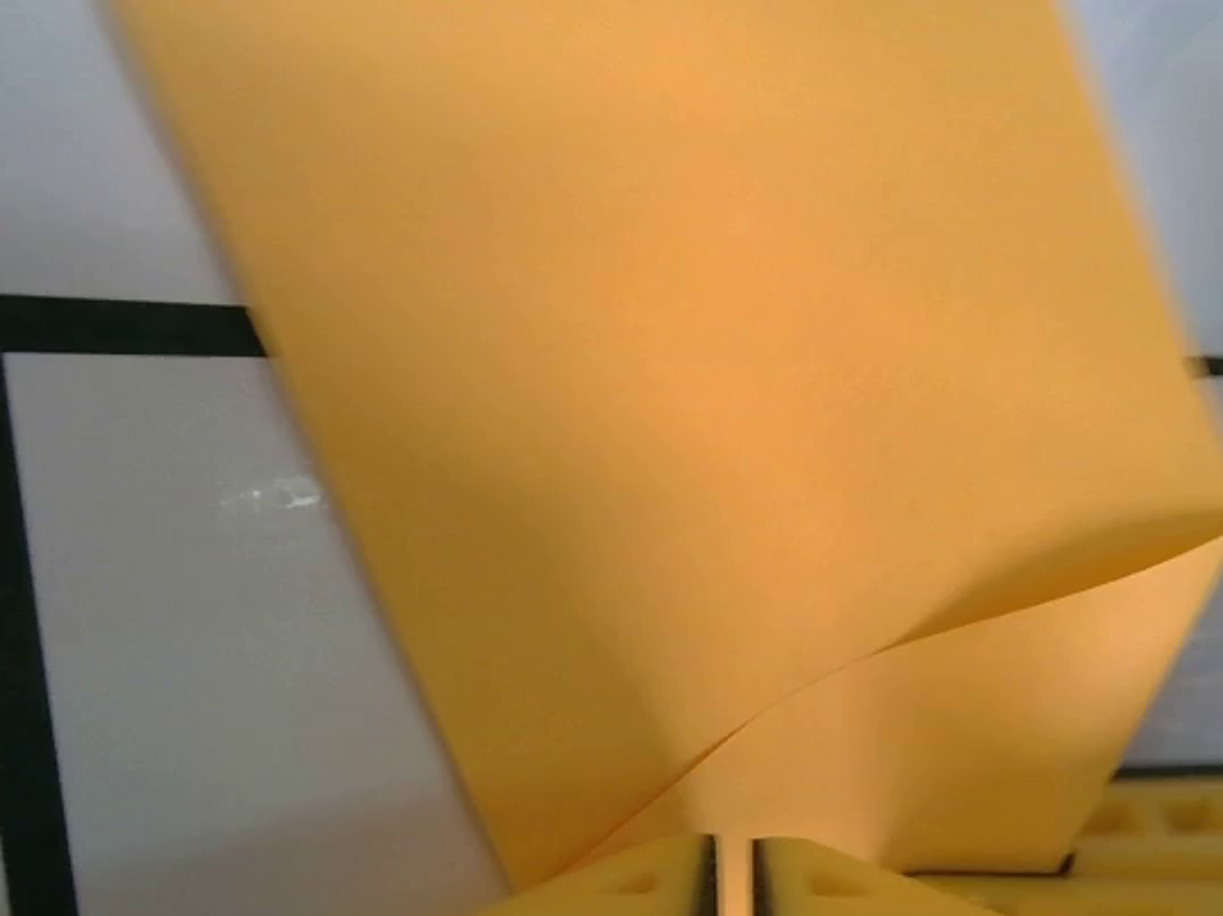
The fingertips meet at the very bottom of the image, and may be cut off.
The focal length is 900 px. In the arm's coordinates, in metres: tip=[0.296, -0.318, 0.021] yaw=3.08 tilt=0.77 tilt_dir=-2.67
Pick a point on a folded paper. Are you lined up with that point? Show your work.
Folded paper: pixel (683, 410)
Going straight down, the gripper lands at: (680, 847)
Offset right in the picture ≈ 0.001 m
Offset up in the picture ≈ 0.049 m
Picture right, in the arm's axes = (cos(yaw), sin(yaw)) = (cos(3.08), sin(3.08)) = (-0.998, 0.062)
Picture up, in the arm's axes = (-sin(yaw), cos(yaw)) = (-0.062, -0.998)
Move = offset right × picture right + offset up × picture up = 0.001 × (-0.998, 0.062) + 0.049 × (-0.062, -0.998) = (-0.004, -0.049) m
Target = tip + move = (0.296, -0.318) + (-0.004, -0.049) = (0.292, -0.367) m
Distance to move = √((-0.004)² + (-0.049)²) = 0.049 m
Lined up (within 0.02 m)? 0.049 ≥ 0.02, so no
